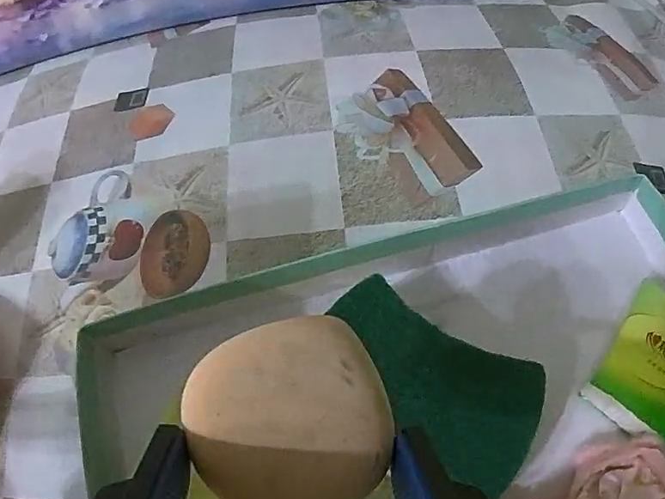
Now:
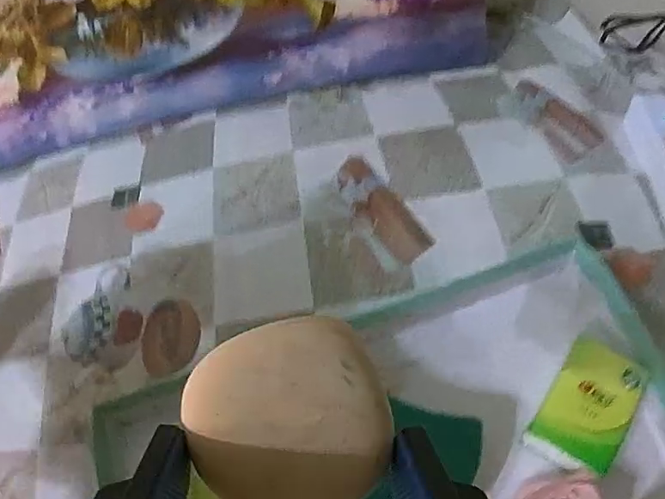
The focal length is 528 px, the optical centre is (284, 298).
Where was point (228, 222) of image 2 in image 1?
[248, 129]
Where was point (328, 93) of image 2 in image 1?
[363, 5]
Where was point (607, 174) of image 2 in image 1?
[662, 119]
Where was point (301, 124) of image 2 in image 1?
[333, 33]
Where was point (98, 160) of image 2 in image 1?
[103, 62]
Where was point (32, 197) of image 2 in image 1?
[27, 103]
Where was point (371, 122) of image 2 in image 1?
[411, 37]
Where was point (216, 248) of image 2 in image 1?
[233, 156]
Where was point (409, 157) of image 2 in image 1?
[454, 75]
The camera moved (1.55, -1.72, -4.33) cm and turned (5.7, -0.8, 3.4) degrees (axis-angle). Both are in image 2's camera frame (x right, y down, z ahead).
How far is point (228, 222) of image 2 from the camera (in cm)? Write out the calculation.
In image 1: (248, 129)
Lens distortion: too large to triangulate
Depth ≈ 35.3 cm
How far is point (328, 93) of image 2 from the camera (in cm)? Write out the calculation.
In image 1: (363, 5)
Lens distortion: too large to triangulate
Depth ≈ 41.0 cm
